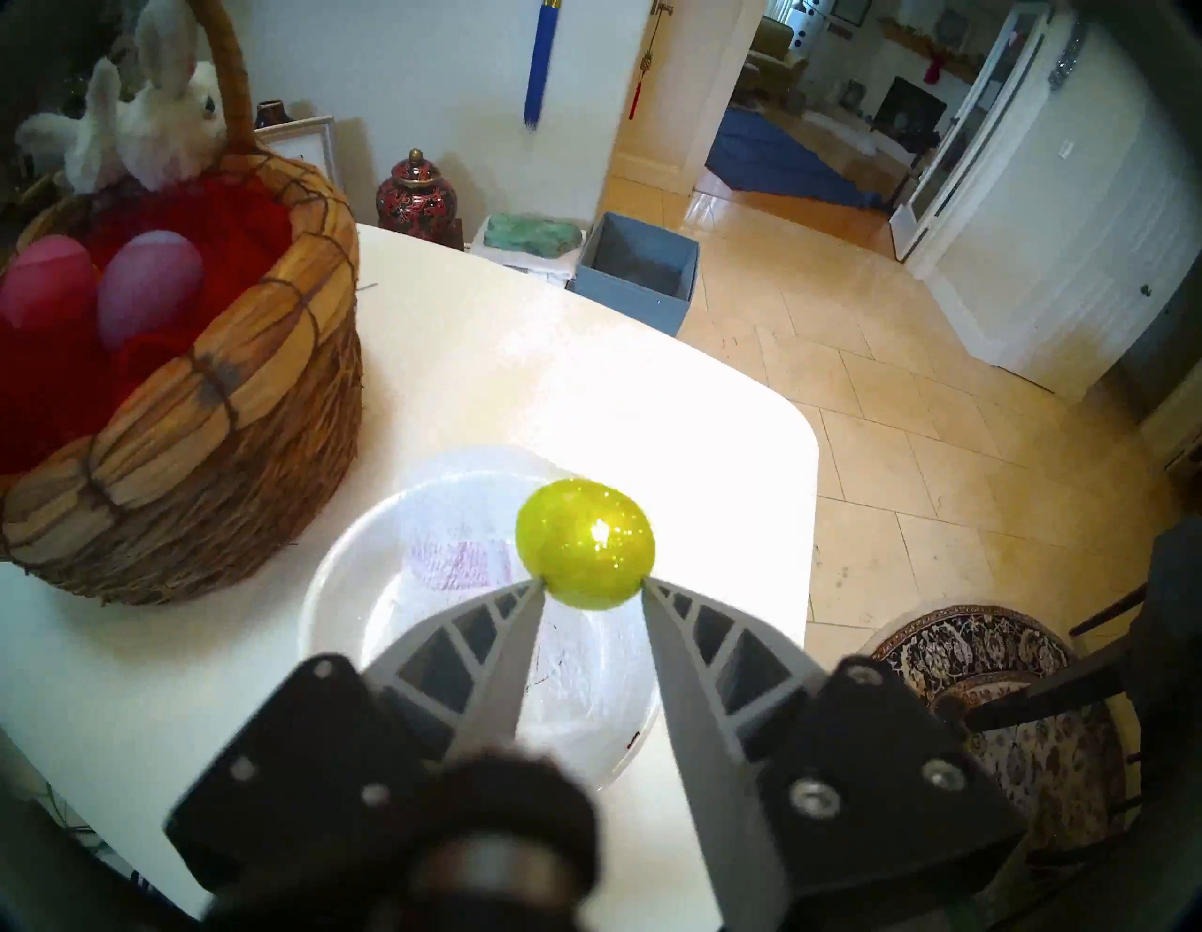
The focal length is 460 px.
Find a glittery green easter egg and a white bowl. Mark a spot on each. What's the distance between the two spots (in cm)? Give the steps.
Glittery green easter egg: pixel (584, 543), depth ~ 11.1 cm
White bowl: pixel (340, 567), depth ~ 17.1 cm
Gap in the image plane ~ 9.9 cm
Depth gap = 17.1 - 11.1 = 6.0 cm
Straight-line distance = sqrt(gap in the image plane**2 + depth gap**2) = sqrt(9.9**2 + 6.0**2) = 11.6 cm
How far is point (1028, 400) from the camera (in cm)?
211.4
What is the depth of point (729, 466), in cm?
30.9
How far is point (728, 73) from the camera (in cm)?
193.7
